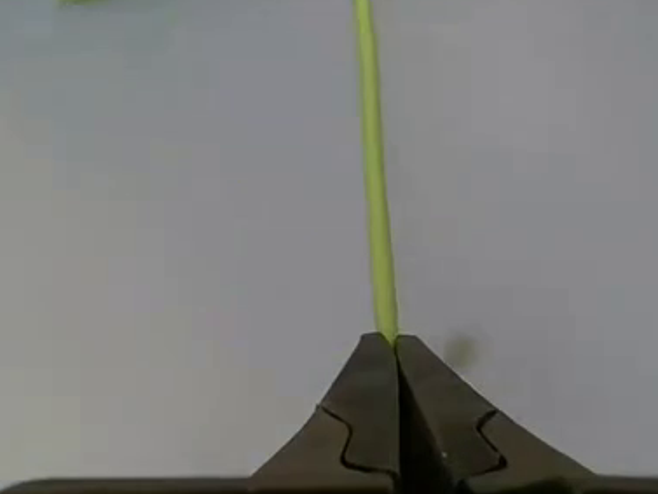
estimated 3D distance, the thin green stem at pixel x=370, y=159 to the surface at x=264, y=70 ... 4.7 cm
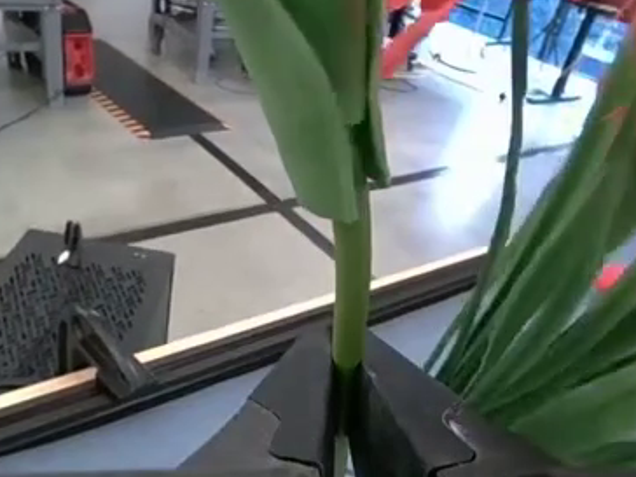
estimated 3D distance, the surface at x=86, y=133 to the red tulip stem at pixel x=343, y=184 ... 285.5 cm
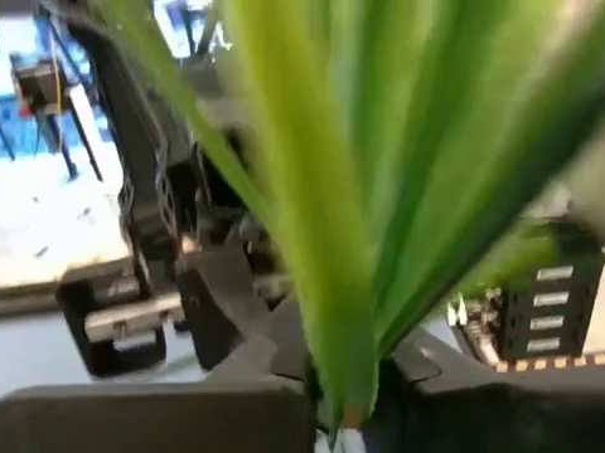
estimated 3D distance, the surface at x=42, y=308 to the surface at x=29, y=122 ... 399.7 cm
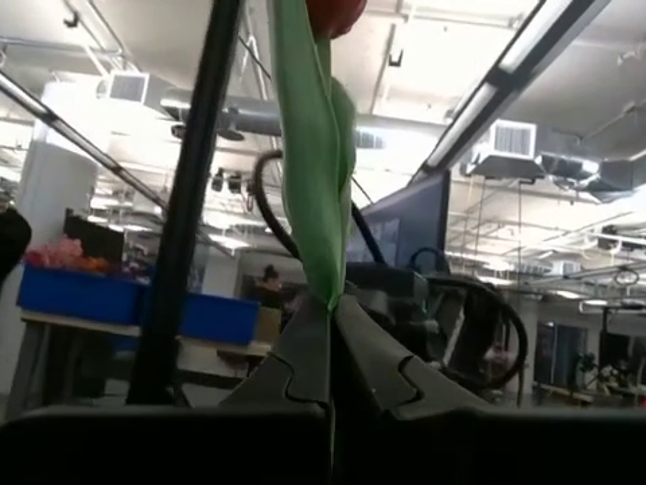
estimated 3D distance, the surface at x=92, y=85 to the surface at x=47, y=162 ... 74.1 cm
